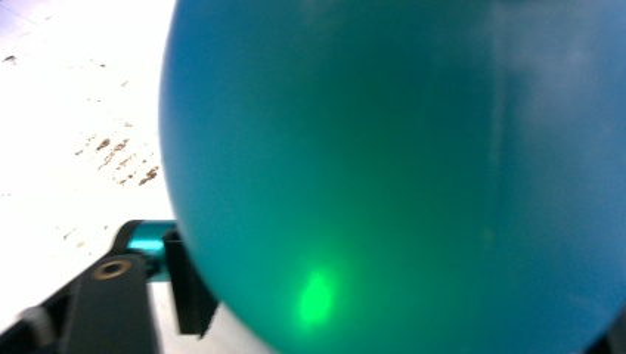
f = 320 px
The image puts the spot at pixel (126, 40) at a depth of 0.282 m.
In this image, the depth of the spot at pixel (73, 216) is roughly 0.191 m.
From the viewpoint of this photo, the spot at pixel (18, 117) is 0.230 m away.
In this image, the depth of the spot at pixel (62, 19) is roughly 0.293 m.
distance from the spot at pixel (65, 92) to the spot at pixel (126, 40) is roughly 0.072 m
The distance of the spot at pixel (62, 19) from the spot at pixel (18, 117) is about 0.121 m.
From the camera's viewpoint, the farther of the spot at pixel (65, 92) and the spot at pixel (24, 294) is the spot at pixel (65, 92).
